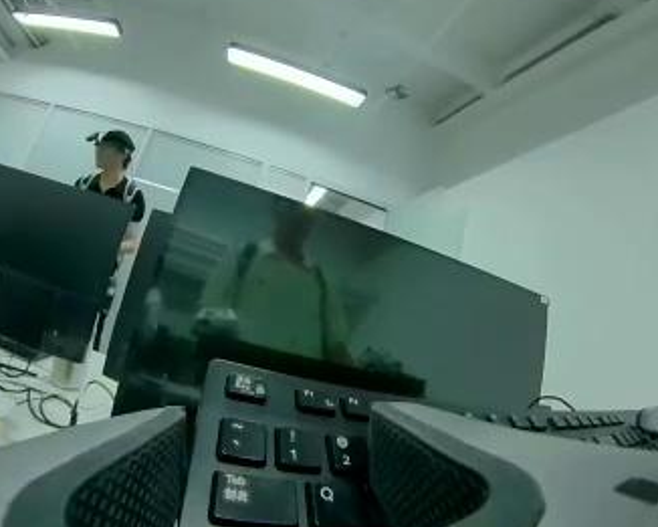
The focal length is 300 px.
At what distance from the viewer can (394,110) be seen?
335.0 centimetres

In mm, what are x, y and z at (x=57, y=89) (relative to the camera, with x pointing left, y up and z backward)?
(2749, 1843, -2141)

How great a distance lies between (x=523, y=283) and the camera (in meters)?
1.772

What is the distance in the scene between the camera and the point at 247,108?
278.9 centimetres

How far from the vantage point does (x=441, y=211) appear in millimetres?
2834

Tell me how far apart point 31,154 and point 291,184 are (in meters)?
2.700

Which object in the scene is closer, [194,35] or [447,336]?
[447,336]

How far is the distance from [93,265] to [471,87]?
144.52 inches

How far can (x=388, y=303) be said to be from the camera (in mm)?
368

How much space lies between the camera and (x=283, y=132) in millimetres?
2904

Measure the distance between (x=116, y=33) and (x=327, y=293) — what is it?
2.995m

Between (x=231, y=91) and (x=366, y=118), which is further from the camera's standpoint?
(x=366, y=118)

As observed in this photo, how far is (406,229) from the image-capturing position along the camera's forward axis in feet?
9.779

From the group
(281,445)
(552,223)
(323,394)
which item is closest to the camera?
(281,445)

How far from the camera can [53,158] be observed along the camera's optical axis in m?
2.145

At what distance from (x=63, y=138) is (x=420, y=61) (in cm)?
366.5

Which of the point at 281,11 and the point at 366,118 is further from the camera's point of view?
the point at 366,118

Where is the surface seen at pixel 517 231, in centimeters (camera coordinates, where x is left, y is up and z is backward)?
(-126.9, 20.9, -193.4)

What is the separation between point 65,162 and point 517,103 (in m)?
4.244

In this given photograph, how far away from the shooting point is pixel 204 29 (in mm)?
2621

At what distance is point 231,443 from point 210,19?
12.031ft

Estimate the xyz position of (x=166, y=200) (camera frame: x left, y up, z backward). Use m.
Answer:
(1.485, 0.585, -2.522)

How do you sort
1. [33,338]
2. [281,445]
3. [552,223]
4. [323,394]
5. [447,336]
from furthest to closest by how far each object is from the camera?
[552,223] → [33,338] → [447,336] → [323,394] → [281,445]
